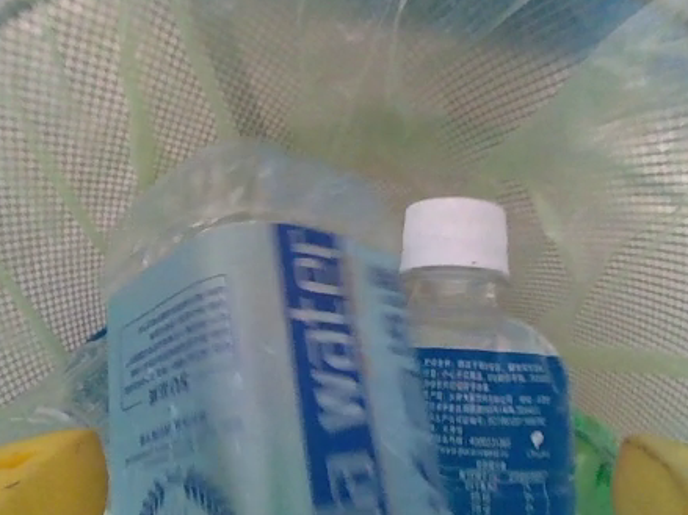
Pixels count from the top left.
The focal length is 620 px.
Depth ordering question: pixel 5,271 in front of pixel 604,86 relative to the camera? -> no
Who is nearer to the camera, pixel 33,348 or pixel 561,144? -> pixel 561,144
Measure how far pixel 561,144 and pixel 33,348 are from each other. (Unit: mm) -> 192 millimetres
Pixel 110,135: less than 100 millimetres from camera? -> no
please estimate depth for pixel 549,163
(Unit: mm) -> 201 millimetres
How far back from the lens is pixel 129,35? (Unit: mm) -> 183 millimetres
